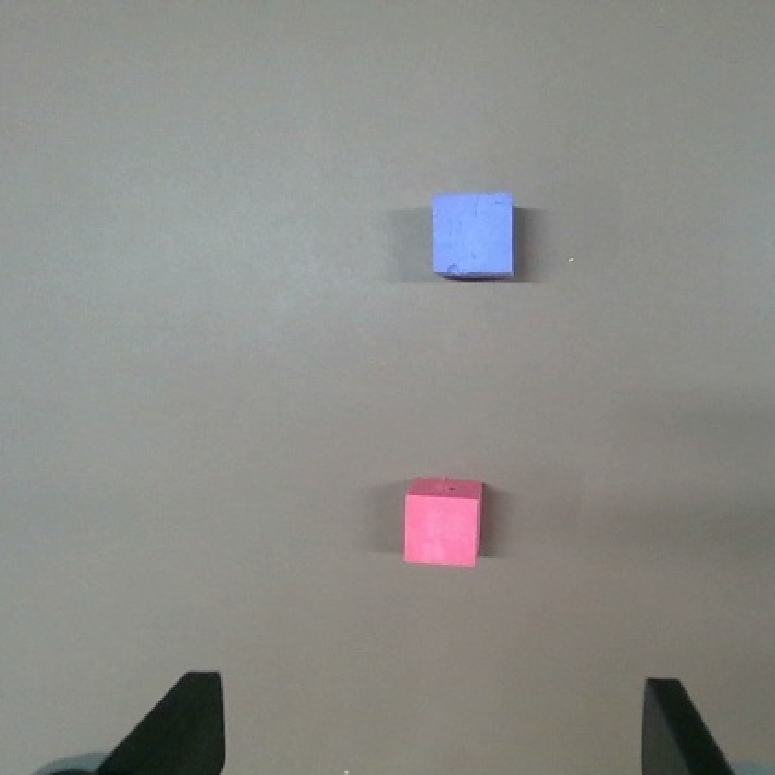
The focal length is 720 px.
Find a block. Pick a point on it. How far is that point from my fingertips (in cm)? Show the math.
Where the fingertips would meet: at (434, 719), depth ≈ 16.4 cm
Block: at (470, 221), depth ≈ 54.2 cm
Forward = object depth - fingertip depth = 54.2 - 16.4 = 37.8 cm
Right of the fingertips ≈ 0.4 cm
Down from the fingertips ≈ -23.6 cm
Distance = √(forward² + right² + down²) = √(37.8² + 0.4² + (-23.6)²) = 44.6 cm
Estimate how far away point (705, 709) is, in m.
0.667
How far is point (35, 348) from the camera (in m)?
0.639
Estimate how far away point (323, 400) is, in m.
0.634
